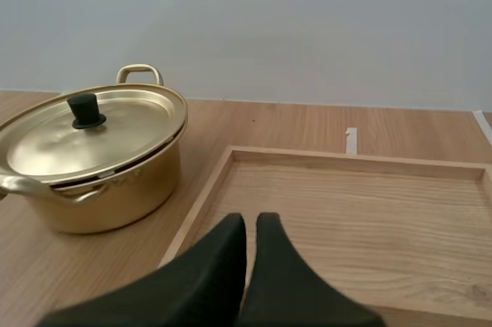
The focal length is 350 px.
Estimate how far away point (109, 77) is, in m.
0.531
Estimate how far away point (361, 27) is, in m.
0.433
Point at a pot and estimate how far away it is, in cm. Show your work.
Pixel: (91, 151)
Opposite edges: (68, 94), (125, 225)
Apparent size = √((125 - 68)² + (225 - 94)²) = 143 px
Physical size ≈ 12.5 cm
Distance from the camera = focal length · physical size / apparent size = 350 · 12.5 / 143 = 30.6 cm
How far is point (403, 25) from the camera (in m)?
0.424
